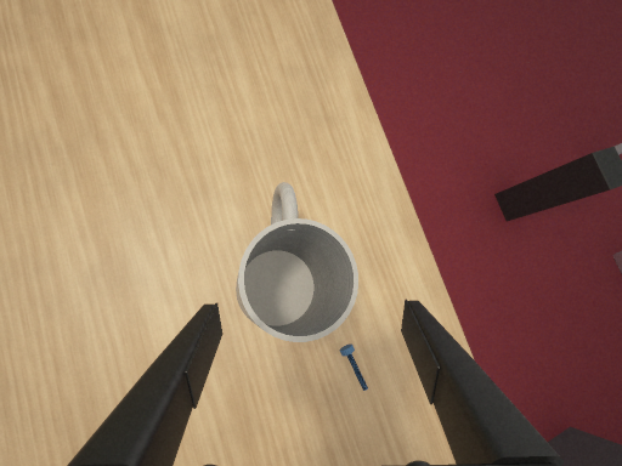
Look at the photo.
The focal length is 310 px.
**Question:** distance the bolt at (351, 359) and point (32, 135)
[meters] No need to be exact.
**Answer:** 0.31m.

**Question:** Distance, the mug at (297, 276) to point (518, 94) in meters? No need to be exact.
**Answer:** 2.00m.

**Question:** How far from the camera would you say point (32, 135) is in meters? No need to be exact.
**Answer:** 0.25m.

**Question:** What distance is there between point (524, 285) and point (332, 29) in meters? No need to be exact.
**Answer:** 1.52m.

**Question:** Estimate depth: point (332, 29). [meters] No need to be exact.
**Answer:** 0.34m.

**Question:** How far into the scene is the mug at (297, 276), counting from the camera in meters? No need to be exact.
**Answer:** 0.27m.

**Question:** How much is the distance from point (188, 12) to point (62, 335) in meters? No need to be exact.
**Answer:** 0.30m.

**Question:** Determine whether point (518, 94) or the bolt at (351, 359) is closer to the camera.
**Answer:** The bolt at (351, 359).

